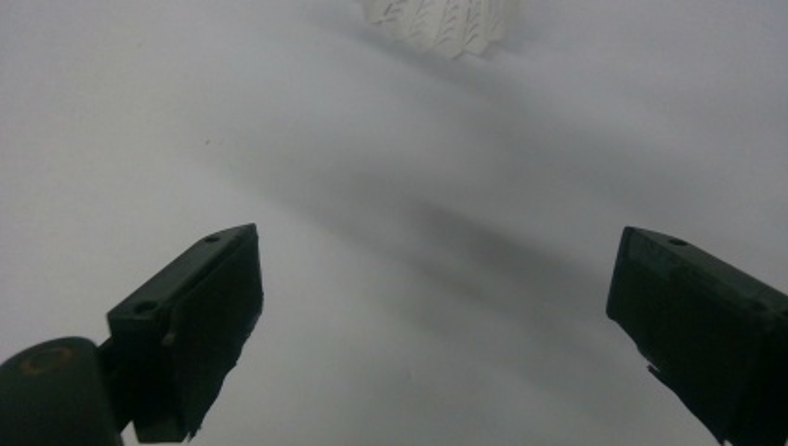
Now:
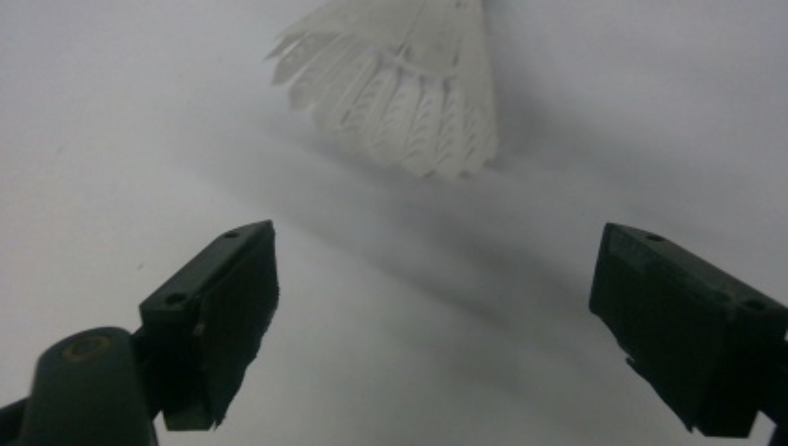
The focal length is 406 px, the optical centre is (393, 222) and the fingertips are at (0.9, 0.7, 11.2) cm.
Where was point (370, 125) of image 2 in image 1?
[408, 17]
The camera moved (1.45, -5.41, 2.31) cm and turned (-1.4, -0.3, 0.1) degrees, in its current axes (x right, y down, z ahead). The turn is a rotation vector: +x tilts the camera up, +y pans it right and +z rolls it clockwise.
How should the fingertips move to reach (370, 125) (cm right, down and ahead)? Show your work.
Match in image 1: (408, 17)
Lens distortion: small
Without the rotation = (408, 17) rotated by (1.4, 0.3, -0.1) degrees = (410, 4)
Shift in y = 4 - 125 = -121 px
Pixels from centre = 4 - 222 = -218 px
Depth = (focal length * move down - pixels from centre * move ahead) / shift = (406 * (-5.41) - (-218) * 2.31) / (-121) = (-2196.46 - (-503.58)) / (-121) = -1692.88 / (-121) = 14.0 cm
Right of the camera = (x - centre x) * depth / focal length = (370 - 393) * 14.0 / 406 = -0.8 cm
Down from the camera = (y - centre y) * depth / focal length = (125 - 222) * 14.0 / 406 = -3.3 cm
Offset = (right, down, depth) - fingertips = (-0.8, -3.3, 14.0) - (0.9, 0.7, 11.2) = (-1.7, -4.0, 2.8) cm
Is that point where the fingertips would close? no
